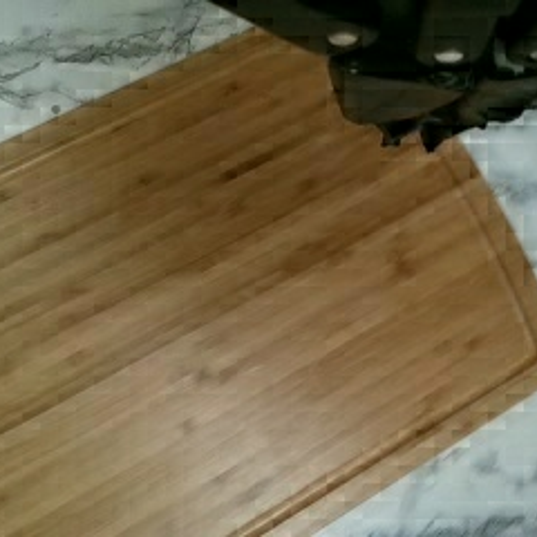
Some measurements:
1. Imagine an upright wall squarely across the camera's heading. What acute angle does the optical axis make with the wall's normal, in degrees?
78
